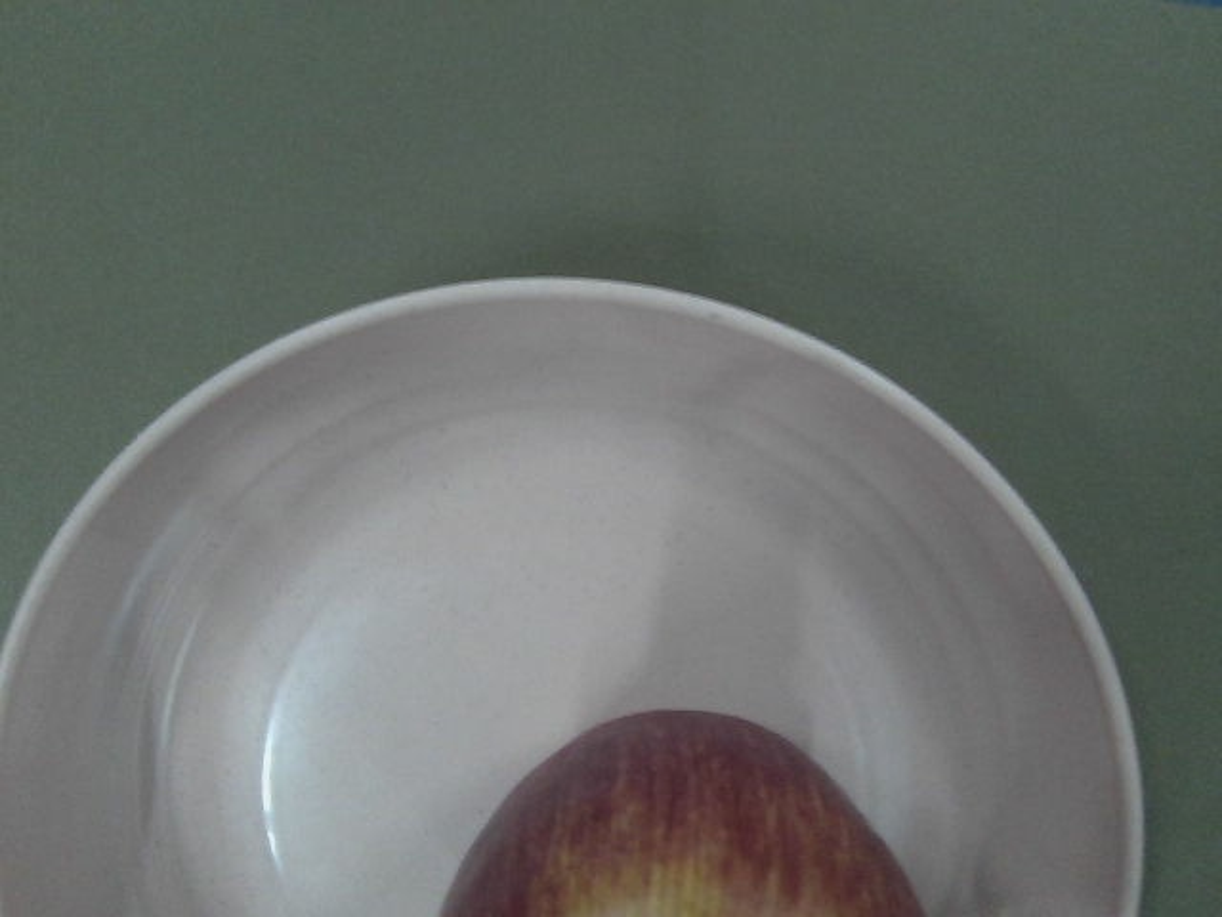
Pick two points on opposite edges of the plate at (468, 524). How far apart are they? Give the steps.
Physical span ≈ 17.3 cm
Edges: (25, 597), (1083, 597)
Span in pixels = 1083 − 25 = 1058 px
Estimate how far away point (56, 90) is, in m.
0.164
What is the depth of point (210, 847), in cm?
17.6
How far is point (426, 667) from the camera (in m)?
0.171
